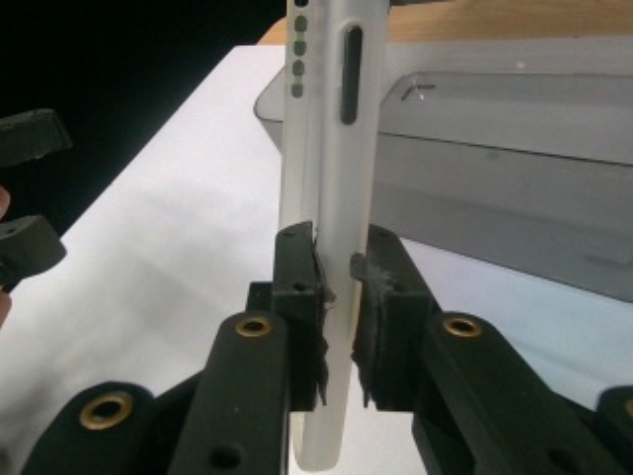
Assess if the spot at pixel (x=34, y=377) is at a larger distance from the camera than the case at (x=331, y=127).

Yep.

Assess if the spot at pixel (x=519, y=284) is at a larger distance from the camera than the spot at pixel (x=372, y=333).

Yep.

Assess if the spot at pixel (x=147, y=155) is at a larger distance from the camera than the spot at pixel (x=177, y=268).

Yep.

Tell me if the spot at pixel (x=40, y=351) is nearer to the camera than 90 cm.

Yep.

